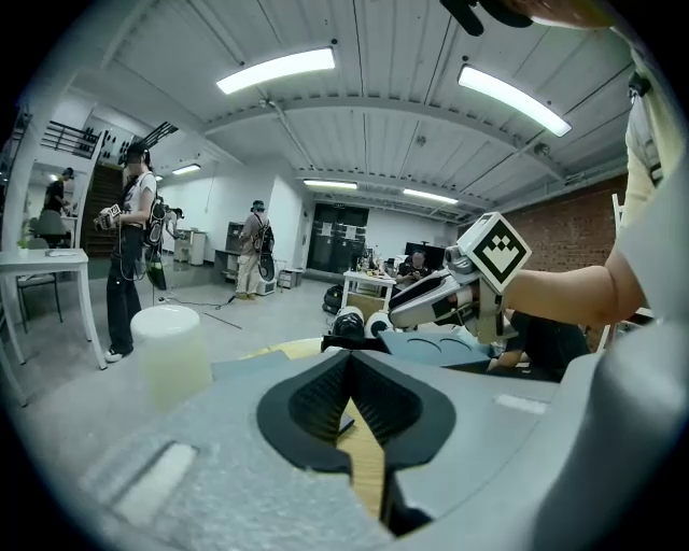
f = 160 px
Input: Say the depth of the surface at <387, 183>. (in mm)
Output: 3319
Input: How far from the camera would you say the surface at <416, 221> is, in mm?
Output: 4639
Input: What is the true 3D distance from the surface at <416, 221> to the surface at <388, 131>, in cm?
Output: 310.6
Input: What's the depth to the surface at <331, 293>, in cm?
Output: 260.0
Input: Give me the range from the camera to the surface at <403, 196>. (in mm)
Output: 4057
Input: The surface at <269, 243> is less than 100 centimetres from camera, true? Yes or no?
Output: No.
